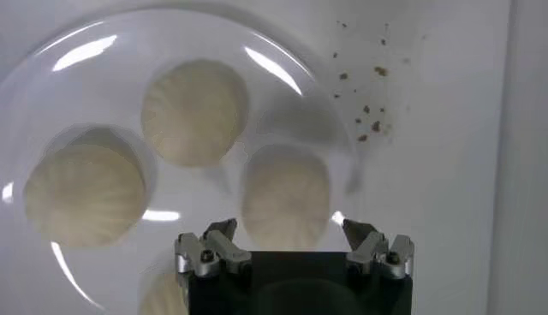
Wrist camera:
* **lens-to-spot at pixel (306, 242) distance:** 27.2 centimeters
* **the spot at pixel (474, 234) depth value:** 30.2 centimeters
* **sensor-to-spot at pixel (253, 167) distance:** 25.9 centimeters
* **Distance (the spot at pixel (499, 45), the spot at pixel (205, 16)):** 30.3 centimeters
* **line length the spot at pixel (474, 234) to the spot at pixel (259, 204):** 23.8 centimeters
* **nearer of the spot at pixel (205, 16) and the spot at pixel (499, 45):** The spot at pixel (205, 16)
